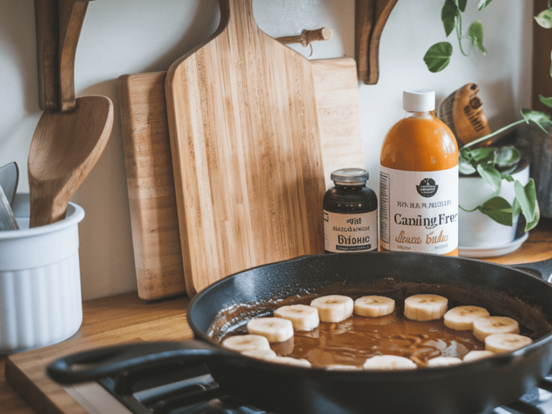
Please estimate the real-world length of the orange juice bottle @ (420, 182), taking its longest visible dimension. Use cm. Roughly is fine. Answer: roughly 18 cm
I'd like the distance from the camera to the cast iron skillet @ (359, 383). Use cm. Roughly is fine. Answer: roughly 75 cm
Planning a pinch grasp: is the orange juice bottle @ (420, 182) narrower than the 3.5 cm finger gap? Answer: no
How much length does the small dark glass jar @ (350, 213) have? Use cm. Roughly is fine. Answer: roughly 9 cm
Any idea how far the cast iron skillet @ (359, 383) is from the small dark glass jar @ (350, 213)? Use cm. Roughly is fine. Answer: roughly 36 cm
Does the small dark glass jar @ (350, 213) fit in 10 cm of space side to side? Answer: yes
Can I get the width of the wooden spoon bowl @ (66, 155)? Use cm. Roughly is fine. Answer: roughly 6 cm
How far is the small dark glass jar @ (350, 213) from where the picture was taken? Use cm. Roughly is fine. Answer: roughly 109 cm
